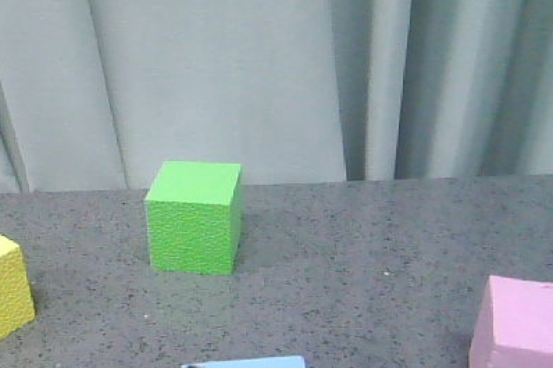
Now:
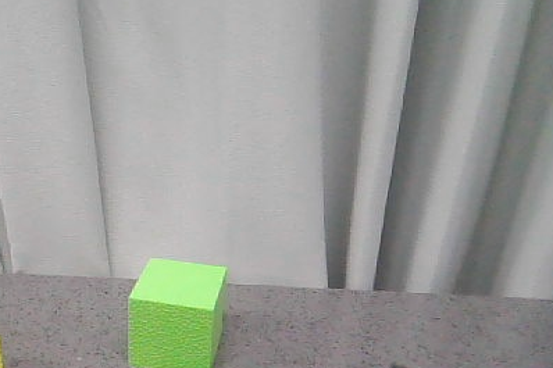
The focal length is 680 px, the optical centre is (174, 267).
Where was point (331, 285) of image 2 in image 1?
[350, 178]
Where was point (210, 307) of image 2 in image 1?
[227, 202]
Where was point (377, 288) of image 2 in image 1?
[397, 177]
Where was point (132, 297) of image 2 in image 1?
[148, 199]
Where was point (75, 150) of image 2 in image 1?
[79, 58]
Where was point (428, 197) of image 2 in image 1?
[446, 78]
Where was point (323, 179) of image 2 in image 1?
[335, 67]
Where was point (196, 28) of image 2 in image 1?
out of view
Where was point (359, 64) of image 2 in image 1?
out of view
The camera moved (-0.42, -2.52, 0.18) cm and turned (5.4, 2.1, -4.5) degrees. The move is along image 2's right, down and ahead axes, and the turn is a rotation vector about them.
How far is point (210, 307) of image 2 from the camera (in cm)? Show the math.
Same point in image 1: (227, 202)
Lens distortion: small
With the camera's turn undone = (227, 202) rotated by (-5.4, -2.1, 4.5) degrees = (204, 270)
Parallax in y = 270 − 307 = -37 px
Pixels from centre = 270 − 267 = 3 px
Depth = (focal length × move down − pixels from centre × move ahead) ÷ parallax = (680 × (-2.52) − 3 × 0.18) ÷ (-37) = (-1713.6 − 0.54) ÷ (-37) = -1714.14 ÷ (-37) = 46.3 cm
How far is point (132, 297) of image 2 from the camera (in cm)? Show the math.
Same point in image 1: (148, 199)
Lens distortion: small
With the camera's turn undone = (148, 199) rotated by (-5.4, -2.1, 4.5) degrees = (126, 260)
Parallax in y = 260 − 297 = -37 px
Pixels from centre = 260 − 267 = -7 px
Depth = (focal length × move down − pixels from centre × move ahead) ÷ parallax = (680 × (-2.52) − (-7) × 0.18) ÷ (-37) = (-1713.6 − (-1.26)) ÷ (-37) = -1712.34 ÷ (-37) = 46.3 cm
